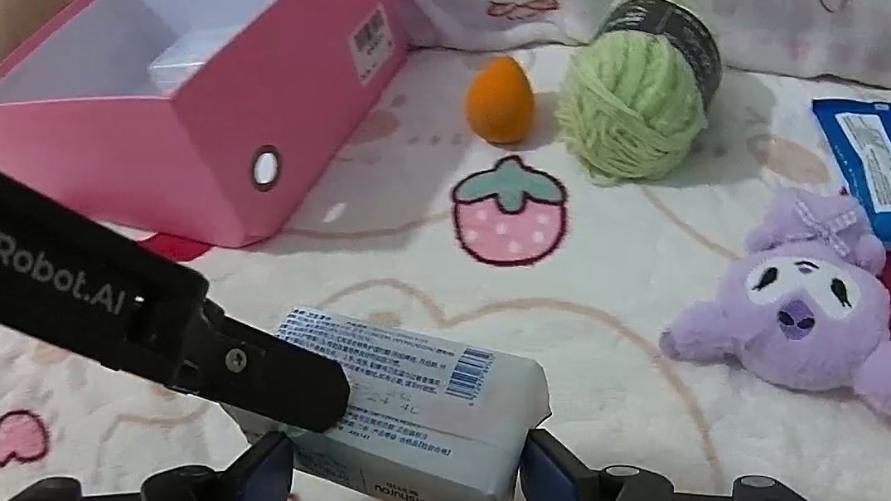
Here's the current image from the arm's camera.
Would you say the pink box or the plush toy at (x=799, y=311) is farther from the camera? -> the pink box
i wonder if the orange egg-shaped sponge is wider than 1.9 cm
(yes/no) -> yes
How far is the green yarn ball from me, looking through this camera? -> 24.0 cm
